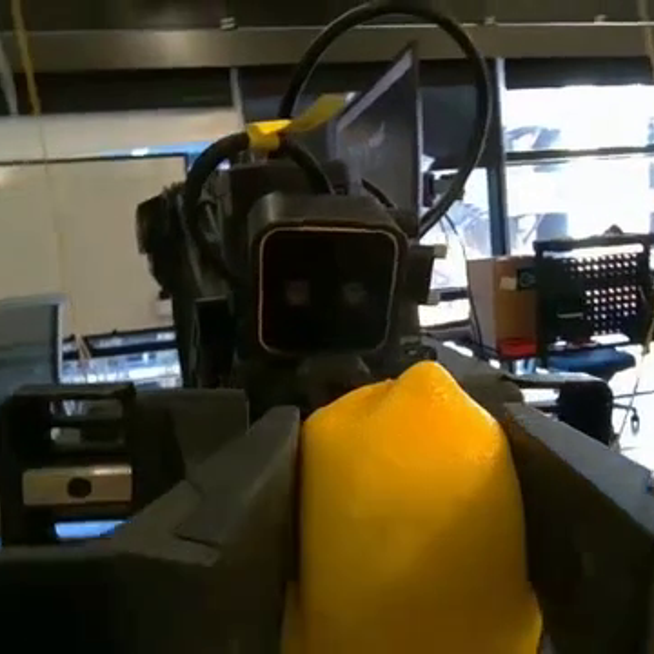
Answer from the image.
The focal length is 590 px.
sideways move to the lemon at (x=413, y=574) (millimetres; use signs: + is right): -2
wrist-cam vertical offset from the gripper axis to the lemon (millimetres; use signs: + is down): 9
